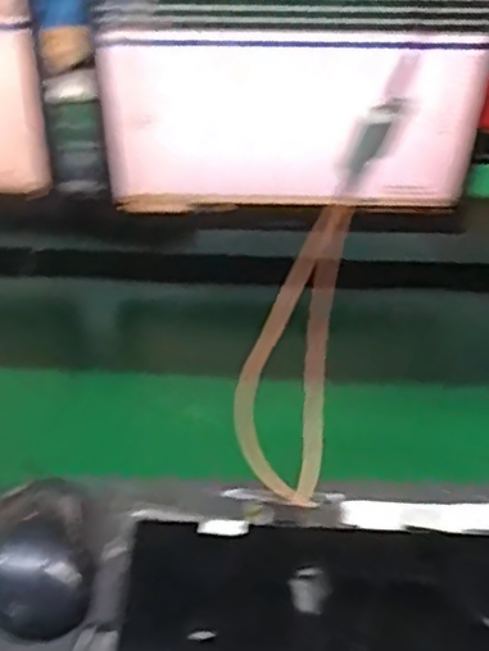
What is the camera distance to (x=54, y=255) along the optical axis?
0.81m

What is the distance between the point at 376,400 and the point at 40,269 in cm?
39.5

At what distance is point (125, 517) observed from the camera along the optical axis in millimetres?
490

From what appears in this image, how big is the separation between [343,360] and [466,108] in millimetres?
284

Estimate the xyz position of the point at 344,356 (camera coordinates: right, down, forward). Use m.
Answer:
(0.109, 0.034, 0.819)

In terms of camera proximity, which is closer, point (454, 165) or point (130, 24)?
point (130, 24)

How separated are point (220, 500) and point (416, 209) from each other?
0.38 metres

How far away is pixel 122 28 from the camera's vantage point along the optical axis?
65.7cm

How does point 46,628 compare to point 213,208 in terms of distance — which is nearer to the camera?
point 46,628

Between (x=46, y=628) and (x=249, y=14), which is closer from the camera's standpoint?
(x=46, y=628)

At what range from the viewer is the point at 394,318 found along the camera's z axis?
819mm

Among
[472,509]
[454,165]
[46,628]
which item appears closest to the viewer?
[46,628]

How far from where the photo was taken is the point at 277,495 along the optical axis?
1.699 feet

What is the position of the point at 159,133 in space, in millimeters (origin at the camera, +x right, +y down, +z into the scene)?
(-82, -185, 730)

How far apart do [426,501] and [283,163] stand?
0.40 m

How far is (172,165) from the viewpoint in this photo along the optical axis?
0.75 meters

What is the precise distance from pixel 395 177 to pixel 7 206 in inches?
16.66

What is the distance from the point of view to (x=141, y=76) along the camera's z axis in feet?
2.28

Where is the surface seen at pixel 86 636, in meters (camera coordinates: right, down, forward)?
(-0.092, 0.181, 0.430)

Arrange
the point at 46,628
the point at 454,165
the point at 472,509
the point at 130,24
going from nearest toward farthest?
the point at 46,628
the point at 472,509
the point at 130,24
the point at 454,165

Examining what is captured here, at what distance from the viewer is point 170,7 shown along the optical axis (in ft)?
2.13

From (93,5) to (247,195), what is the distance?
0.24 metres

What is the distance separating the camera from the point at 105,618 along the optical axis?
0.43m
